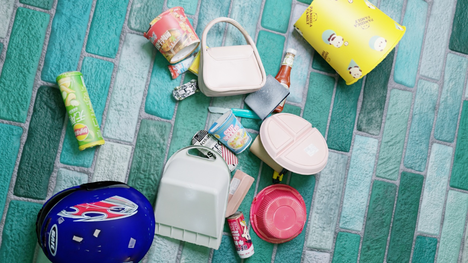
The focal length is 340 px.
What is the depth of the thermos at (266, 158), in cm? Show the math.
Opposite edges: (255, 138), (280, 173)
Physical size parallel to the image plane ~ 13.2 cm
Apparent size = sqrt((280 - 255)**2 + (173 - 138)**2) = 43 px
Distance from the camera = focal length * physical size / apparent size = 340 * 13.2 / 43 = 104.4 cm
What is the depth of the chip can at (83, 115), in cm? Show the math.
Opposite edges: (67, 71), (92, 146)
Physical size parallel to the image plane ~ 22.2 cm
Apparent size = sqrt((92 - 67)**2 + (146 - 71)**2) = 79 px
Distance from the camera = focal length * physical size / apparent size = 340 * 22.2 / 79 = 95.5 cm
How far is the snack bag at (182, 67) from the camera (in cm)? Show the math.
Opposite edges: (168, 67), (200, 51)
Physical size parallel to the image plane ~ 10.9 cm
Apparent size = sqrt((200 - 168)**2 + (67 - 51)**2) = 36 px
Distance from the camera = focal length * physical size / apparent size = 340 * 10.9 / 36 = 102.9 cm
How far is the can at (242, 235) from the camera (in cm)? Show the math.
Opposite edges: (234, 212), (248, 257)
Physical size parallel to the image plane ~ 14.5 cm
Apparent size = sqrt((248 - 234)**2 + (257 - 212)**2) = 47 px
Distance from the camera = focal length * physical size / apparent size = 340 * 14.5 / 47 = 104.9 cm
